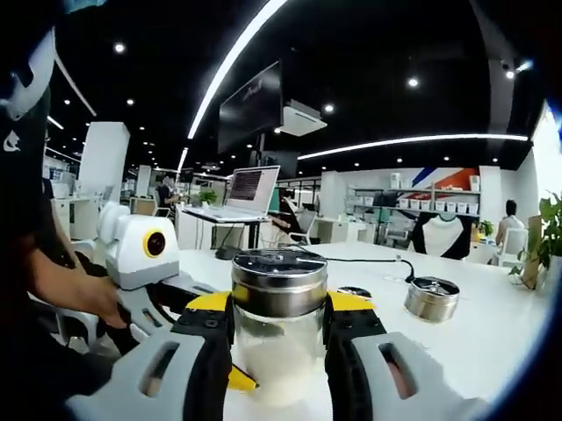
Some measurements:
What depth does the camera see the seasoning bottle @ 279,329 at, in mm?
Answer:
Around 77 mm.
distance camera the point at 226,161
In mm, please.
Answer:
About 5548 mm from the camera.
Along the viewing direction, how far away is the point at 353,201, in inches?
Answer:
Somewhere near 209.4 in.
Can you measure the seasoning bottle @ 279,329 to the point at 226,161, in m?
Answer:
The distance is about 5.939 m.
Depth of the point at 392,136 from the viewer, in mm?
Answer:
Approximately 3488 mm.
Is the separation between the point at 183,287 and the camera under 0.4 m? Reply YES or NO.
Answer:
YES
